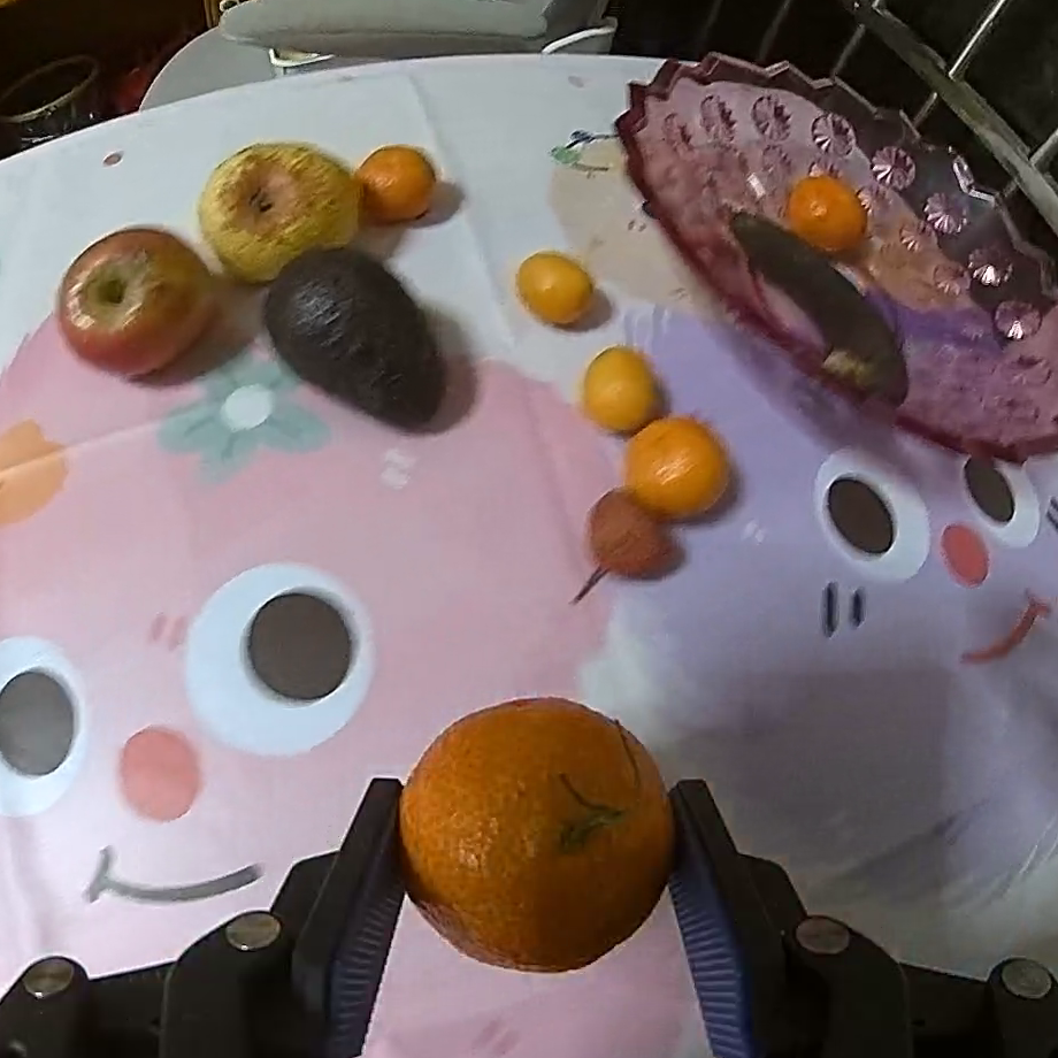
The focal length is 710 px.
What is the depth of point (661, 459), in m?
0.25
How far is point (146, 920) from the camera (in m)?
0.21
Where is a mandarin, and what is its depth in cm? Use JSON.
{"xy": [535, 835], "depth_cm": 9.3}
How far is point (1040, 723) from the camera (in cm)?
28.3
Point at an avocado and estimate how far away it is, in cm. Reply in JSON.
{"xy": [357, 338], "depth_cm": 23.0}
